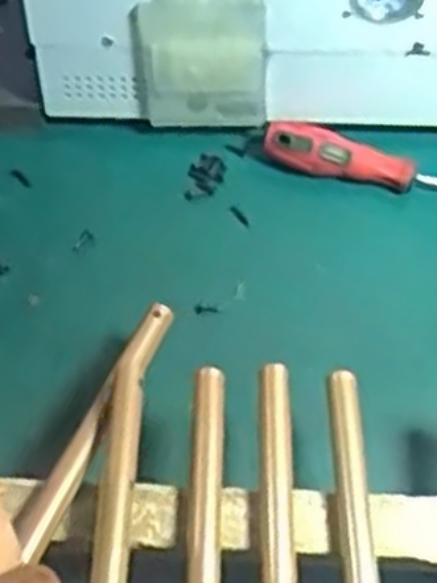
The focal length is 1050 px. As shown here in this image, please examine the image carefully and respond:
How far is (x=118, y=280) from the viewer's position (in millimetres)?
691

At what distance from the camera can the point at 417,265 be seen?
69.2cm

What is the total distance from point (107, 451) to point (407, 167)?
0.302 metres

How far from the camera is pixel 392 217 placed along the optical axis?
0.718m

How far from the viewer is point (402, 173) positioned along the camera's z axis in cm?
71.9

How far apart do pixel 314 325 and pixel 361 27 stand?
0.201 meters

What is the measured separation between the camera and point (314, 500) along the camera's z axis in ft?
1.783

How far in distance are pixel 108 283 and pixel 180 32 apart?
17.4 centimetres

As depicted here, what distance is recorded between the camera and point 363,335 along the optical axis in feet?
2.151

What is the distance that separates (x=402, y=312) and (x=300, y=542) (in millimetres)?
187

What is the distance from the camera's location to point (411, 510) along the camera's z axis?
54.2 centimetres

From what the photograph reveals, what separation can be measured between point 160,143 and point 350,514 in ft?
1.095

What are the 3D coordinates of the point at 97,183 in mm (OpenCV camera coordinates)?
(-87, -77, 740)

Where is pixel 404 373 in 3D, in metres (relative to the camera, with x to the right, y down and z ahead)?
(0.111, 0.048, 0.637)

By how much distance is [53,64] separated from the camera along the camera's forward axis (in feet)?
2.371

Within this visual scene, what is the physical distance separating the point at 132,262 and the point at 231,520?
8.73 inches

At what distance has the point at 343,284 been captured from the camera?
680mm

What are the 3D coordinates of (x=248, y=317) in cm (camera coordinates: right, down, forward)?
(1.9, 1.6, 67.1)
